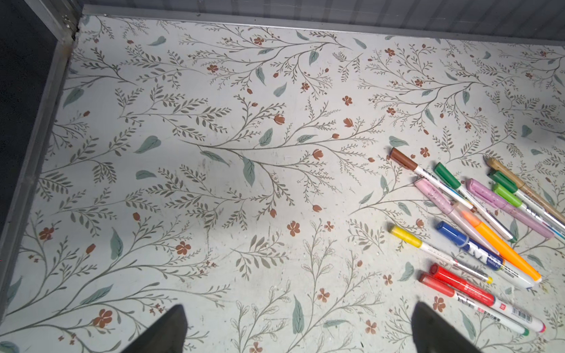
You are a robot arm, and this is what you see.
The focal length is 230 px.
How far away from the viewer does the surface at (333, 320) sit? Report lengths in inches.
Around 9.7 in.
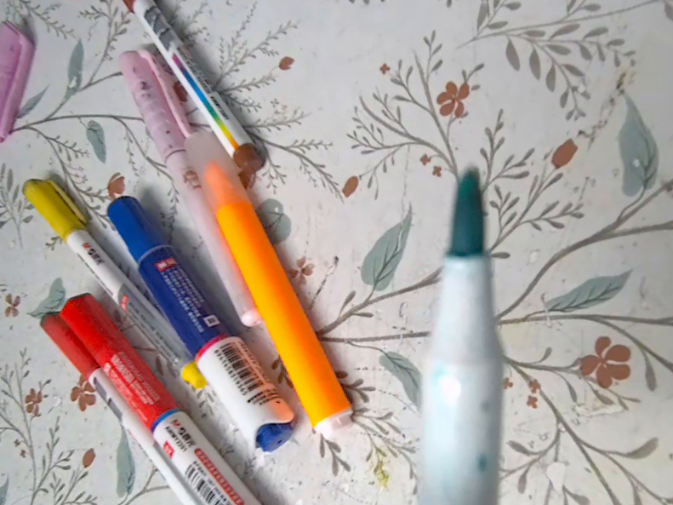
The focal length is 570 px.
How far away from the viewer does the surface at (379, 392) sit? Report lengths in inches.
Around 8.4 in.
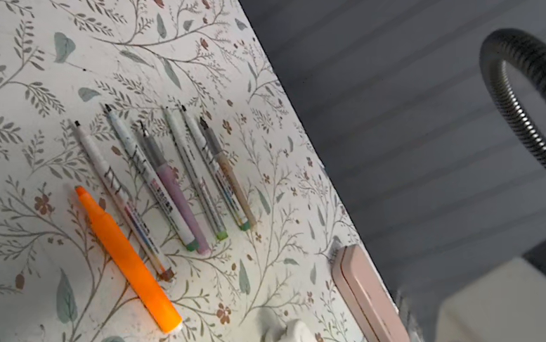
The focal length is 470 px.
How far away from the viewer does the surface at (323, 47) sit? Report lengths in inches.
Around 29.8 in.
